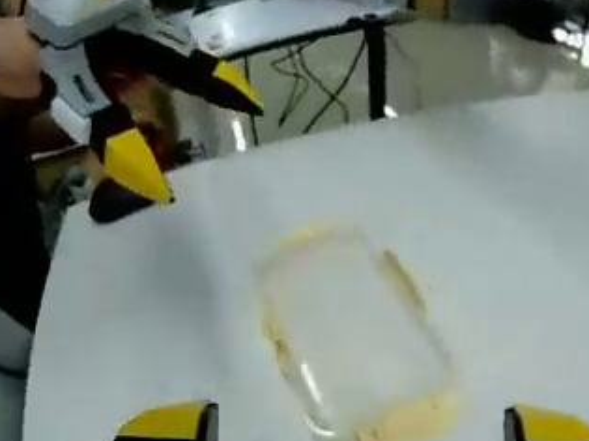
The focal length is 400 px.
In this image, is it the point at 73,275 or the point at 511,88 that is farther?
the point at 511,88

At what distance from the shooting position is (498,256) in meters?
0.307

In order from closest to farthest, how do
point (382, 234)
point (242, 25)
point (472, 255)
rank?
point (472, 255), point (382, 234), point (242, 25)

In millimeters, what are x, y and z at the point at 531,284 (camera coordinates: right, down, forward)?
(190, 52, 276)

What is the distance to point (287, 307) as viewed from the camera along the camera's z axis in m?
0.303

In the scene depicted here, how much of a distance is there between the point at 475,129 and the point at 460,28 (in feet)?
14.401

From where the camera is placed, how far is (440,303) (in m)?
0.281

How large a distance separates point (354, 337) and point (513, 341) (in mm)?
116

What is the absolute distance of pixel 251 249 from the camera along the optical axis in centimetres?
36.3

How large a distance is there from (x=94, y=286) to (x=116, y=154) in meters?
0.213

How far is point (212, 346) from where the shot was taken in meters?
0.285

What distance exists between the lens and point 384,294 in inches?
11.73

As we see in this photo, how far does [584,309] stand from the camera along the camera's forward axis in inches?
9.68

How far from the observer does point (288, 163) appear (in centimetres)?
47.3

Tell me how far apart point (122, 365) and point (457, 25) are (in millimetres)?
5005

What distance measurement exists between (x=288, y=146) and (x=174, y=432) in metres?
0.446

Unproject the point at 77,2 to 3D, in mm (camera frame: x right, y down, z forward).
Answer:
(-133, -127, 182)

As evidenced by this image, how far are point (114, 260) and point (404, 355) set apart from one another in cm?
29.9

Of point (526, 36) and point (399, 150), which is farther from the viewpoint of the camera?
point (526, 36)

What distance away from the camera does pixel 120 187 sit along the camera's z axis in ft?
1.453

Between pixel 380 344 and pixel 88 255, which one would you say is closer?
pixel 380 344

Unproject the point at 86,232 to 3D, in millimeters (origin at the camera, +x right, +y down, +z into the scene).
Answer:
(-253, 12, 433)

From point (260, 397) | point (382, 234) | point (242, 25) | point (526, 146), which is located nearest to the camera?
point (260, 397)
